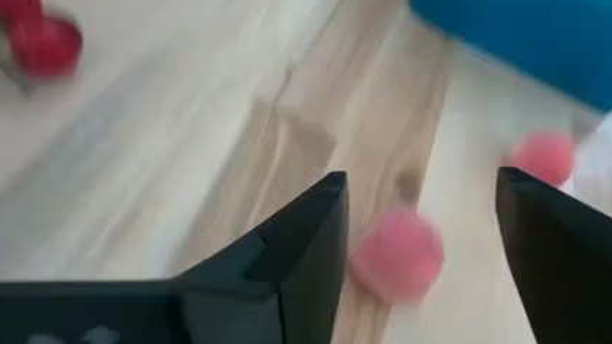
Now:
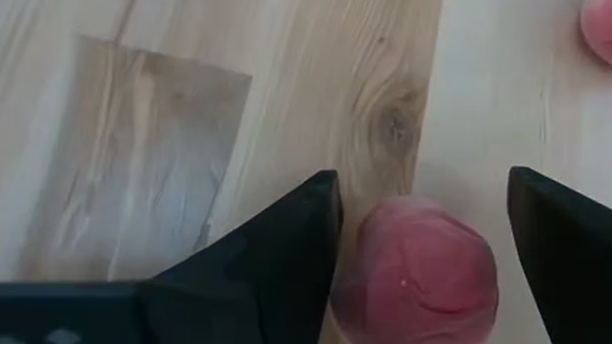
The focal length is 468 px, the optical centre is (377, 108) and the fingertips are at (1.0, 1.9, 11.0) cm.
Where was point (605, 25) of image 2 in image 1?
[521, 161]
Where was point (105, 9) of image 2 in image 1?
[270, 89]
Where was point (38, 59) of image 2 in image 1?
[233, 103]
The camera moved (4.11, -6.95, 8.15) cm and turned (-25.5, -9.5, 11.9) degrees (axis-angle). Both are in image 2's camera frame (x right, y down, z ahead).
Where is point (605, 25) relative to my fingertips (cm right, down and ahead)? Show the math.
Same point in image 1: (521, 161)
Lens distortion: small
Corrected for the turn = (521, 161) rotated by (25.5, 9.5, -11.9) degrees = (611, -102)
Disparity in y = -102 - 25 = -127 px
Pixels from centre = -102 - 108 = -210 px
Depth = (focal length × move down - pixels from centre × move ahead) / disparity = (468 × (-6.95) - (-210) × 8.15) / (-127) = (-3252.6 - (-1711.5)) / (-127) = -1541.1 / (-127) = 12.1 cm
Right of the camera = (x - centre x) × depth / focal length = (605 - 377) × 12.1 / 468 = 5.9 cm
Down from the camera = (y - centre y) × depth / focal length = (25 - 108) × 12.1 / 468 = -2.1 cm
Offset = (right, down, depth) - fingertips = (5.9, -2.1, 12.1) - (1.0, 1.9, 11.0) = (4.9, -4.0, 1.1) cm
Between the fingers? no
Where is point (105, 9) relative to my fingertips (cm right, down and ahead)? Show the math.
Same point in image 1: (270, 89)
Lens distortion: small
Corrected for the turn = (270, 89) rotated by (25.5, 9.5, -11.9) degrees = (317, -116)
Disparity in x = 317 - 105 = 212 px
Pixels from centre = 317 - 377 = -60 px
Depth = (focal length × move right - pixels from centre × move ahead) / disparity = (468 × 4.11 - (-60) × 8.15) / 212 = (1923.48 - (-489)) / 212 = 2412.48 / 212 = 11.4 cm
Right of the camera = (x - centre x) × depth / focal length = (105 - 377) × 11.4 / 468 = -6.6 cm
Down from the camera = (y - centre y) × depth / focal length = (9 - 108) × 11.4 / 468 = -2.4 cm
Offset = (right, down, depth) - fingertips = (-6.6, -2.4, 11.4) - (1.0, 1.9, 11.0) = (-7.6, -4.3, 0.4) cm
Between the fingers? no
